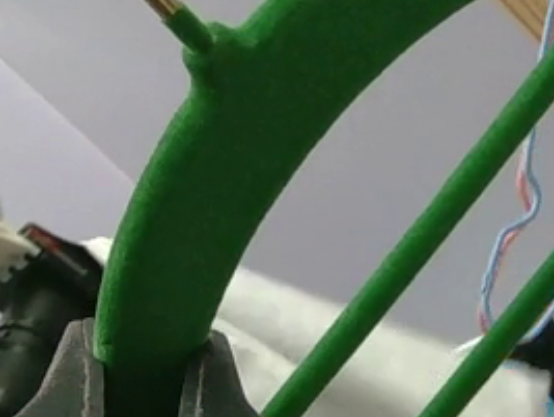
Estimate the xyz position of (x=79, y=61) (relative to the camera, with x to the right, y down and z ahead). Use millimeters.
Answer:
(-255, -190, 1038)

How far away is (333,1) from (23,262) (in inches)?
17.98

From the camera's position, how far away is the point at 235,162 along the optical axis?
0.11 meters

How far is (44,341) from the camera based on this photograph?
19.40 inches

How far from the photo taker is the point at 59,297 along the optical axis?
0.52 metres

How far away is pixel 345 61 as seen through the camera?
11.1cm

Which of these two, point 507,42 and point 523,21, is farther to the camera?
point 507,42

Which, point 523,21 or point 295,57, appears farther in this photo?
point 523,21

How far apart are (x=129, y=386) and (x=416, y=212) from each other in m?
0.86

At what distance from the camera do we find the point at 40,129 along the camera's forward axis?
110.6 centimetres

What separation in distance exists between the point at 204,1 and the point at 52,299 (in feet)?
1.54

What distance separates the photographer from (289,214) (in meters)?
1.06

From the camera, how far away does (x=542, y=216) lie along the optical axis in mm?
881

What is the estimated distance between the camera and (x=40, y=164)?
108.3 cm

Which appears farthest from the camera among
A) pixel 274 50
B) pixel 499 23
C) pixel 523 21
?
pixel 499 23

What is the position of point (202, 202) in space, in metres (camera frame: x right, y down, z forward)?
(-0.010, -0.001, 0.111)

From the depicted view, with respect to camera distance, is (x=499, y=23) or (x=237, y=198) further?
(x=499, y=23)

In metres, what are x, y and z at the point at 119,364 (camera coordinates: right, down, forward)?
(-0.023, 0.023, 0.116)

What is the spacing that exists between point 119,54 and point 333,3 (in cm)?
93.1

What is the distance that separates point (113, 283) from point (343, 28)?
4.7cm

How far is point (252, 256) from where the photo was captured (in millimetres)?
1141

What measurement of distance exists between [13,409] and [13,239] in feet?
0.38

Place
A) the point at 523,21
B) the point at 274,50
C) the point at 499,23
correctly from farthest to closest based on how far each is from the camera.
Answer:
the point at 499,23
the point at 523,21
the point at 274,50
